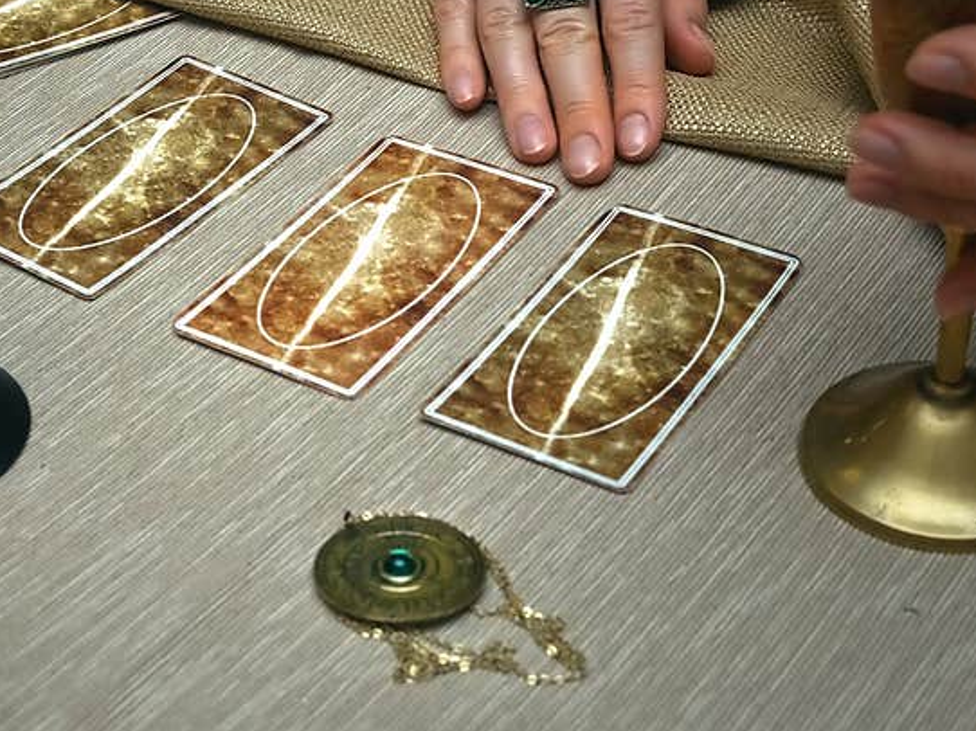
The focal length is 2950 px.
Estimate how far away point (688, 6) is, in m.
1.03
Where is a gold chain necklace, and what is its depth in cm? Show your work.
Pixel: (431, 591)
Edges: (323, 548), (582, 677)
Size in pixels = √((582 - 323)² + (677 - 548)²) = 289 px
Physical size ≈ 8.0 cm
Depth = focal length × physical size / size in pixels = 2950 × 8.0 / 289 = 81.7 cm
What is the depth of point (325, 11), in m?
1.05
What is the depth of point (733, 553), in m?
0.84
